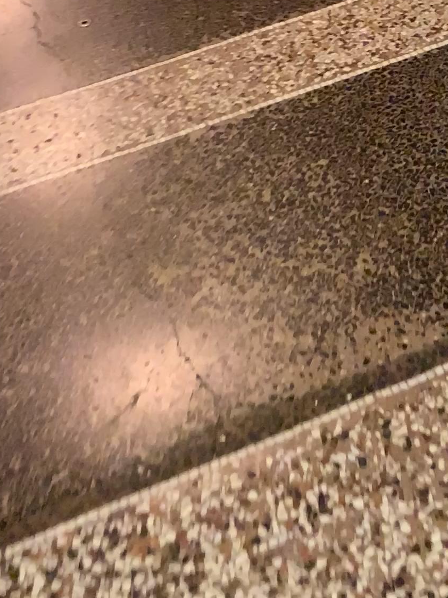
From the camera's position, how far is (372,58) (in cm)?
190

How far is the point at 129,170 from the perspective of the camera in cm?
174

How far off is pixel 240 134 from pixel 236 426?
0.70m

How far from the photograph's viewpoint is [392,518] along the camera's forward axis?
3.99ft

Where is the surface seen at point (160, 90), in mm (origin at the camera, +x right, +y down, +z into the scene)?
(-145, -475, 1907)

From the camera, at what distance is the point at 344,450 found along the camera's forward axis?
129 cm

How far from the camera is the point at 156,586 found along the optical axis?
47.5 inches

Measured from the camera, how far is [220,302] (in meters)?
1.49

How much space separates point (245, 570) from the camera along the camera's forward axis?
3.96 ft

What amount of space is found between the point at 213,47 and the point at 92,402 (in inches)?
39.2

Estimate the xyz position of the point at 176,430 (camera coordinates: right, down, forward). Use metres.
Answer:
(-0.07, 0.20, 1.34)

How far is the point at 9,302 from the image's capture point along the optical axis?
1.55 meters

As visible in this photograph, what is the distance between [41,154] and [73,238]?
0.28 metres

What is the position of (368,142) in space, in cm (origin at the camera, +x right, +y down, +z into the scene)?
(30, -32, 171)

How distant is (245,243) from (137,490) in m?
0.51

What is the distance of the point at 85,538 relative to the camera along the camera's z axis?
1.25 metres
